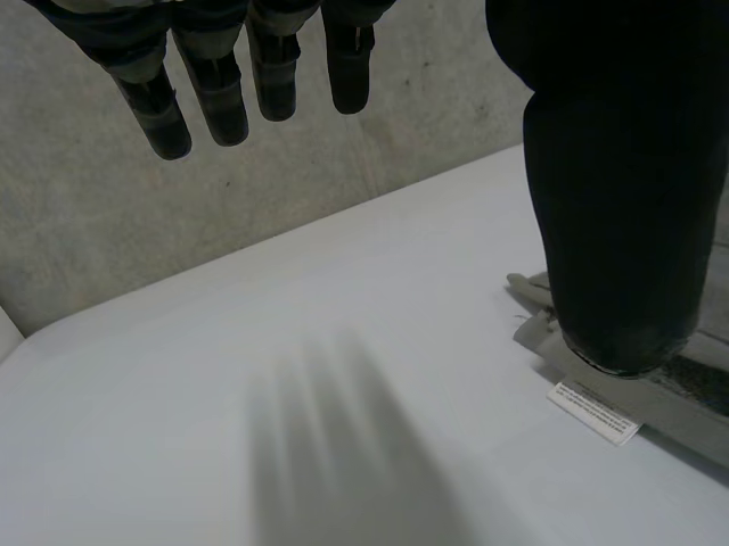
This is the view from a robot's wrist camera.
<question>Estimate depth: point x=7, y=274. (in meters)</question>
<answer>Approximately 0.626 m.</answer>
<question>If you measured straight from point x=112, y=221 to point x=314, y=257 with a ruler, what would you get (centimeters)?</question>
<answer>~31.4 cm</answer>
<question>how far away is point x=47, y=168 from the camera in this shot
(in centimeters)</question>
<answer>Estimated at 59.6 cm.</answer>
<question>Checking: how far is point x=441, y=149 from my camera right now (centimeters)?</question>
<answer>Around 73.3 cm.</answer>
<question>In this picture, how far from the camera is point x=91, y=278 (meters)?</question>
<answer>That's 0.657 m.</answer>
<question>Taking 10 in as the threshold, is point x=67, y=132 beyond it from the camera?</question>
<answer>Yes.</answer>
